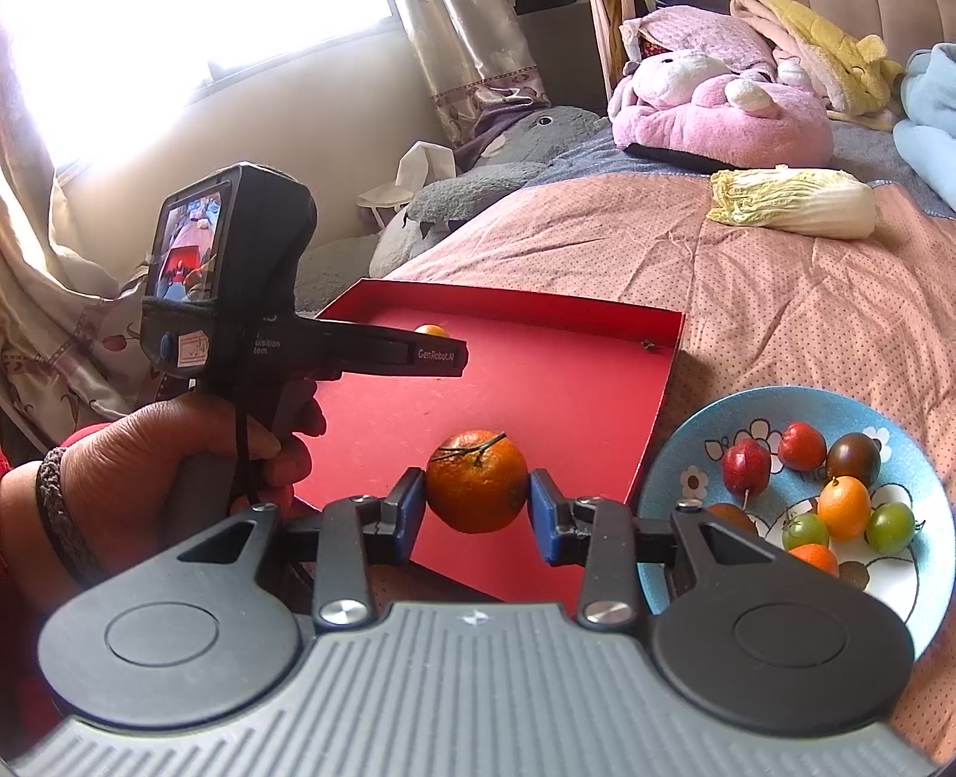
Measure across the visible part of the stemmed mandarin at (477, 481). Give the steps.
Physical size ≈ 3.2 cm
Endpoints: (475, 429), (479, 533)
Size in pixels = √((479 − 475)² + (533 − 429)²) = 104 px
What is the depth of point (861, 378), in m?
0.24
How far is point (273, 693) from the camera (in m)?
0.04
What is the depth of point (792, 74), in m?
0.45
